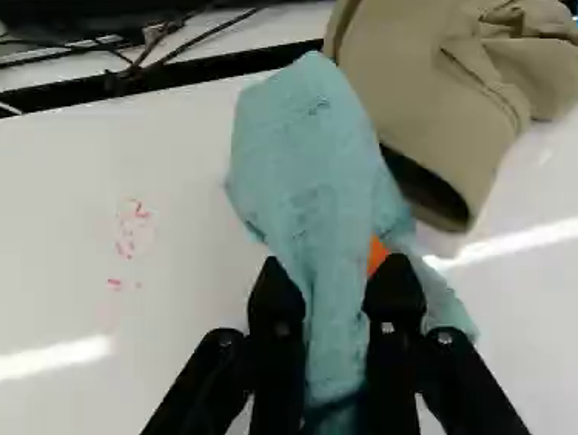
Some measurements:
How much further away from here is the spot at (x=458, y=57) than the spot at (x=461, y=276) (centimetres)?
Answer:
4.9cm
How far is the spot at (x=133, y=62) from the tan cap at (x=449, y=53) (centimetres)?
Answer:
25.9cm
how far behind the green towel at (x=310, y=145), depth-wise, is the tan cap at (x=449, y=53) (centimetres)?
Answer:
12.1cm
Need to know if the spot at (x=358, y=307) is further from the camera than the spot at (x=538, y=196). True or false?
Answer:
false
